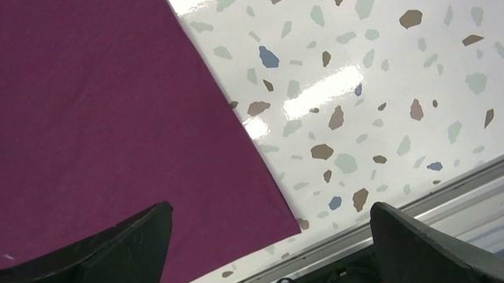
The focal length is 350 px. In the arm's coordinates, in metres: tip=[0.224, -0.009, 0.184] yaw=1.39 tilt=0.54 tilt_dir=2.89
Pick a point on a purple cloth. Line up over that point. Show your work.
Purple cloth: pixel (111, 122)
Where the gripper would land: (264, 123)
Gap right in the picture ≈ -0.135 m
Gap up in the picture ≈ 0.004 m
Picture right, in the arm's axes = (cos(yaw), sin(yaw)) = (cos(1.39), sin(1.39)) = (0.180, 0.984)
Picture up, in the arm's axes = (-sin(yaw), cos(yaw)) = (-0.984, 0.180)
Move = gap right * picture right + gap up * picture up = -0.135 * (0.180, 0.984) + 0.004 * (-0.984, 0.180) = (-0.028, -0.132) m
New position = tip + move = (0.224, -0.009) + (-0.028, -0.132) = (0.196, -0.141) m
Distance to move = sqrt((-0.028)^2 + (-0.132)^2) = 0.135 m
Lined up before moving (within 0.02 m)? 0.135 >= 0.02, so no
